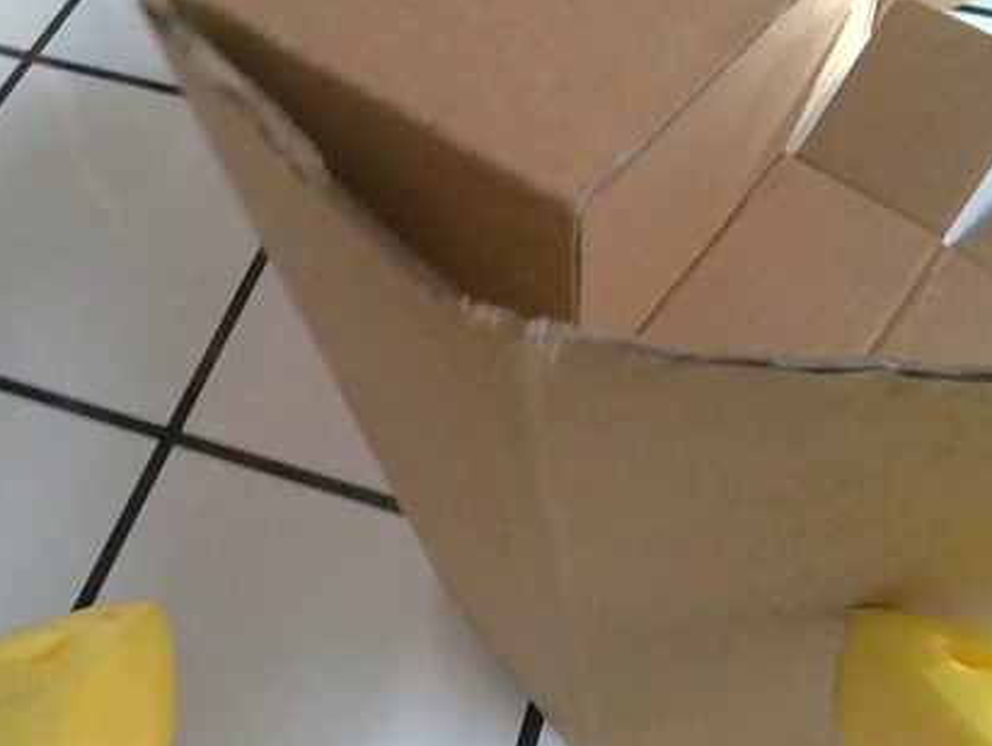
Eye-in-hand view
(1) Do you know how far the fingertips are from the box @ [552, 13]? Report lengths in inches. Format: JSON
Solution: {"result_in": 2.4}
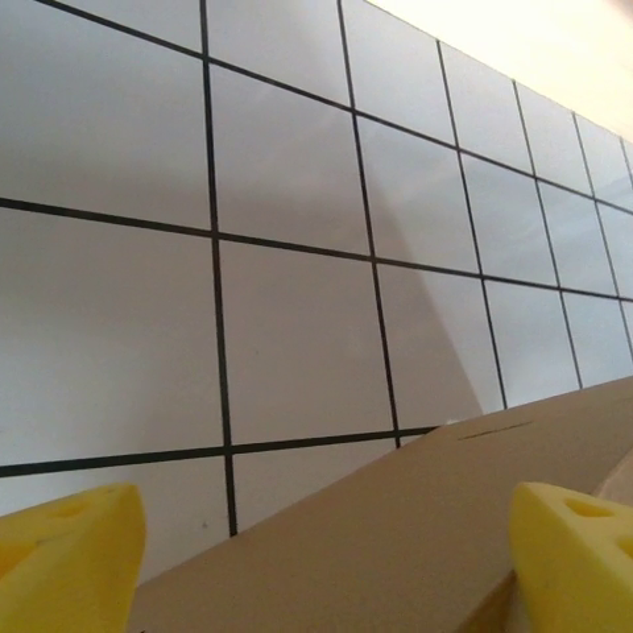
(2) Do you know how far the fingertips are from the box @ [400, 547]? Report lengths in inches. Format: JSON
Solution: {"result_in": 1.4}
